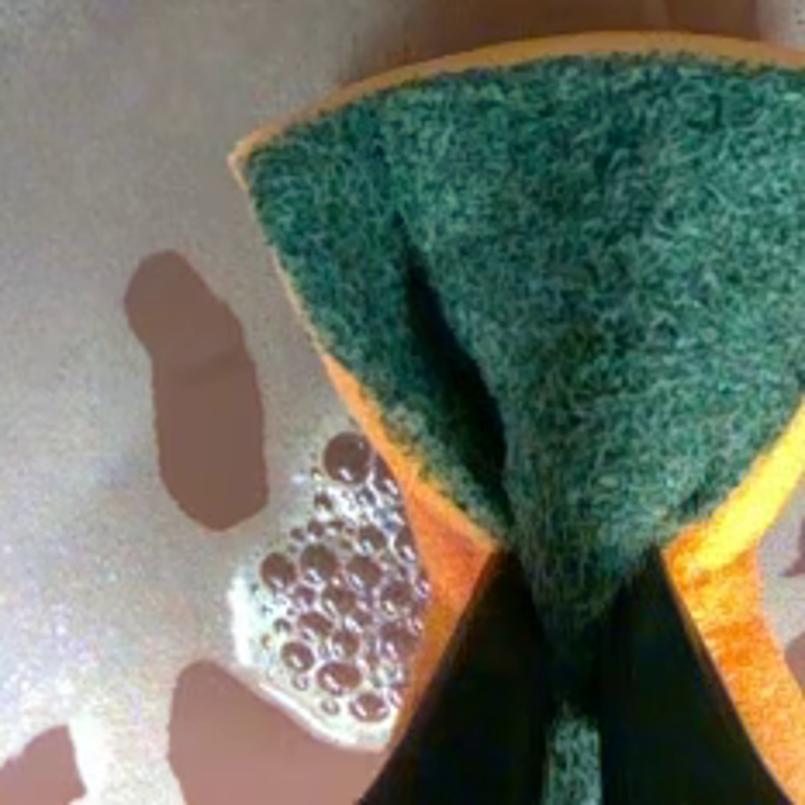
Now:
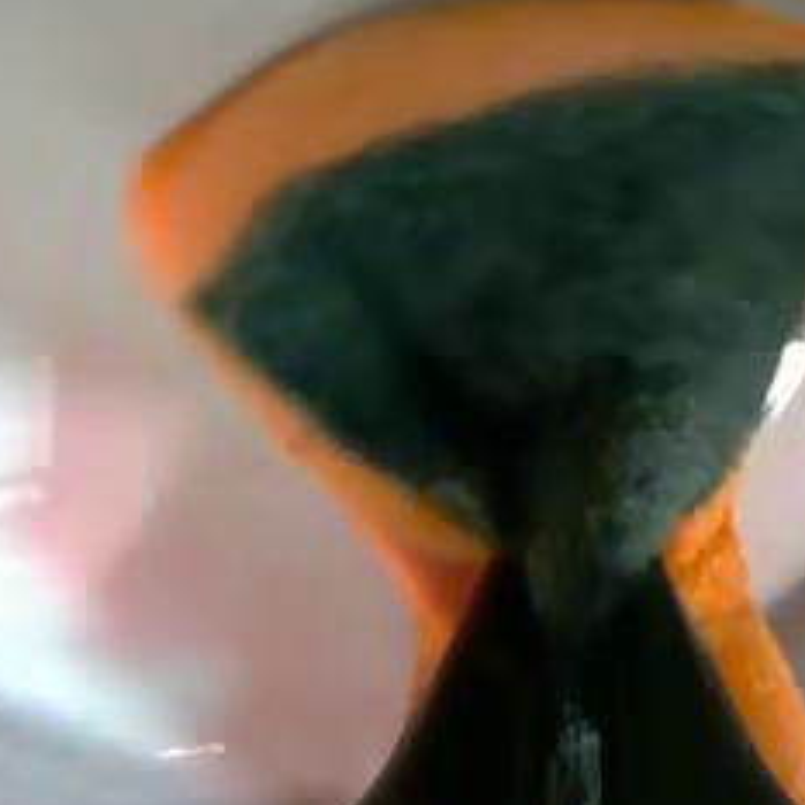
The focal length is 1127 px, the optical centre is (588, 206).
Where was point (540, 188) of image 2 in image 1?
moved
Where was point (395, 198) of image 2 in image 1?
moved
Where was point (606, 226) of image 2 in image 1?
moved
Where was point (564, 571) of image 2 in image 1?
on the gripper
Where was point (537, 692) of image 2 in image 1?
on the gripper
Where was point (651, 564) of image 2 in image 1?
on the gripper
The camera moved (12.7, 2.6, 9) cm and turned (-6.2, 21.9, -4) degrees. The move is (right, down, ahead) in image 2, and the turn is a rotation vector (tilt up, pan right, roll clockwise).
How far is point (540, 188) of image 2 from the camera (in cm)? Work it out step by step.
In image 1: it moved, so can't triangulate
Depth ≈ 9.5 cm
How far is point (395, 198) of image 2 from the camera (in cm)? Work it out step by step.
In image 1: it moved, so can't triangulate
Depth ≈ 9.5 cm
